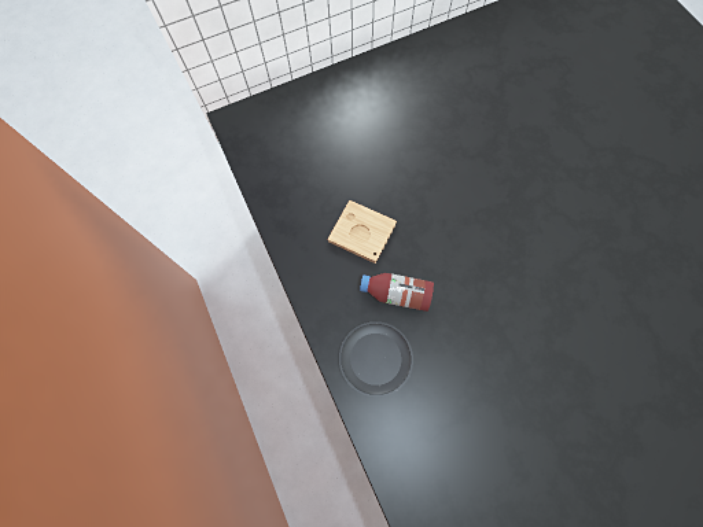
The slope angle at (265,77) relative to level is 90°.
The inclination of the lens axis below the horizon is 71°.
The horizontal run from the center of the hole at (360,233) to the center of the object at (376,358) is 0.24 m.
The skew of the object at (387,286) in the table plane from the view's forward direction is 76°.
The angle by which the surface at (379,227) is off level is 0°.
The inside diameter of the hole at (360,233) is 0.04 m.
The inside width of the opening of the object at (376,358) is 0.12 m.
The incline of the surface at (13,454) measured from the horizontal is 90°.
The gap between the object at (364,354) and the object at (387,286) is 0.04 m.
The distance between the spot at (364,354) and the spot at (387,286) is 0.13 m.
